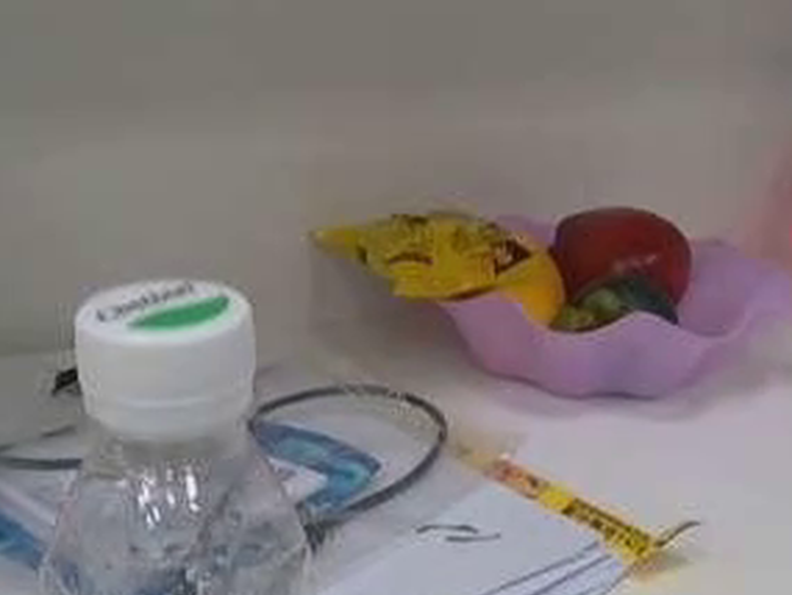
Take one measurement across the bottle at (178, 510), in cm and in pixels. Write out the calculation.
Physical span ≈ 4.8 cm
Endpoints: (59, 510), (295, 510)
Apparent span = 295 − 59 = 236 px
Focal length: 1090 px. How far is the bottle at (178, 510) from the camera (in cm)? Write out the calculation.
Depth = focal length × physical span / apparent span = 1090 × 4.8 / 236 = 22.2 cm
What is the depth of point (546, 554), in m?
0.411
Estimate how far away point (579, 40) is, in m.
0.676
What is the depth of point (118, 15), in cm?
55.3
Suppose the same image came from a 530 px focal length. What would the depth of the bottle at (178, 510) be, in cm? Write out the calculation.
Depth = focal length × physical span / apparent span = 530 × 4.8 / 236 = 10.8 cm
